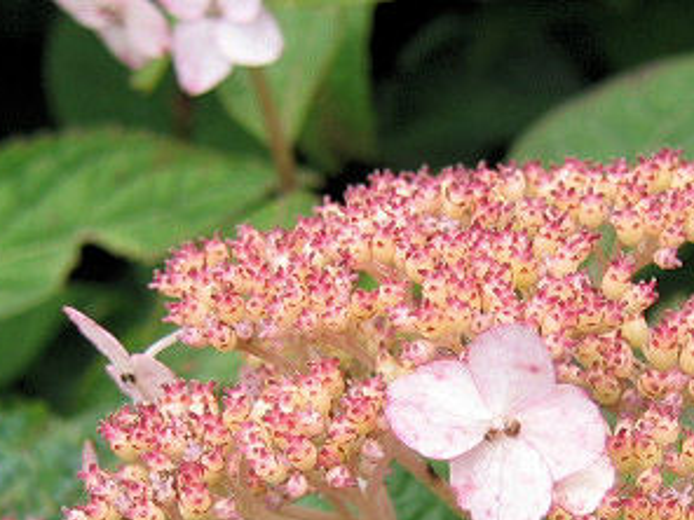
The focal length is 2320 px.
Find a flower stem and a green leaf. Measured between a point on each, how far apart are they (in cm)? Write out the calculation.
Flower stem: pixel (275, 130), depth ~ 40.9 cm
Green leaf: pixel (688, 111), depth ~ 39.6 cm
Gap in the image plane ~ 7.2 cm
Depth gap = 40.9 - 39.6 = 1.3 cm
Distance = sqrt(gap in the image plane**2 + depth gap**2) = sqrt(7.2**2 + 1.3**2) = 7.3 cm
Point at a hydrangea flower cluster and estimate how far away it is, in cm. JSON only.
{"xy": [441, 315], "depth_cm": 26.1}
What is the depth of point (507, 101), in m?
0.475
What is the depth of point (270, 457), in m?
0.259
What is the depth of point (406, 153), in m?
0.470
